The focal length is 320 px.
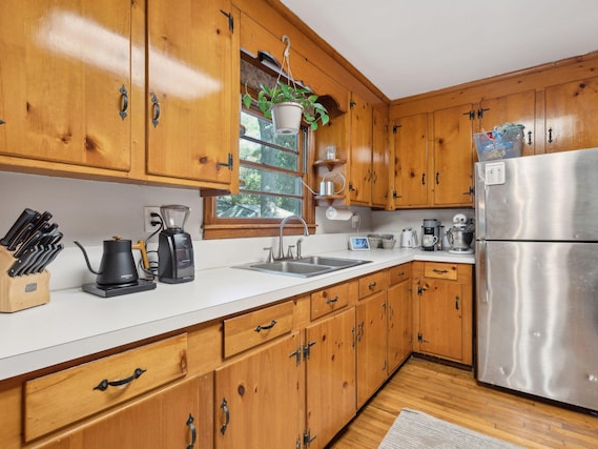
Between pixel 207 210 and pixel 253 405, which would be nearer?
pixel 253 405

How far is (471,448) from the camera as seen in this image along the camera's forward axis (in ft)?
5.47

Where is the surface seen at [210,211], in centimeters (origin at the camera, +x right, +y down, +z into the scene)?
(-49, -7, 177)

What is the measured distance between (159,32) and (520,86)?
2827 millimetres

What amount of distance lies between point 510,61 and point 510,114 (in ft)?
1.39

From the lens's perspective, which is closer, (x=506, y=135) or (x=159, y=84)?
(x=159, y=84)

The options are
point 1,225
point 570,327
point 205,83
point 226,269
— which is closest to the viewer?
point 1,225

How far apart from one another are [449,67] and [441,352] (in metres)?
2.30

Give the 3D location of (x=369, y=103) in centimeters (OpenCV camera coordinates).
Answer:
(63, -109, 291)

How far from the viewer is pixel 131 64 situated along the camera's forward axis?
1090mm

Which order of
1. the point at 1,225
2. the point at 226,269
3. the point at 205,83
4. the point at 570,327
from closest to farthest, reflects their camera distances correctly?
the point at 1,225 → the point at 205,83 → the point at 226,269 → the point at 570,327

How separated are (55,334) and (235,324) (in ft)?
1.69

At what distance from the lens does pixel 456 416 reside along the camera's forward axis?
77.2 inches

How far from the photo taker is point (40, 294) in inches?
38.2

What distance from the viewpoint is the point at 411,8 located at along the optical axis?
1.86 meters

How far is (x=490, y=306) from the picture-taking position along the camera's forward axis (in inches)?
90.9

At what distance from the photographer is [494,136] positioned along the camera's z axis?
248cm

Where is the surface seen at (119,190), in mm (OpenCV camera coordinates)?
(-781, -146, 1367)

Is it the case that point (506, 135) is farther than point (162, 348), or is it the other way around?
point (506, 135)

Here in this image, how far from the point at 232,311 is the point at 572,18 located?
8.55 feet

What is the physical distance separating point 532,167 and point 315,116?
60.1 inches

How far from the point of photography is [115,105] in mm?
1056

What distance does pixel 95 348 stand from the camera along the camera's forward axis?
0.72 m
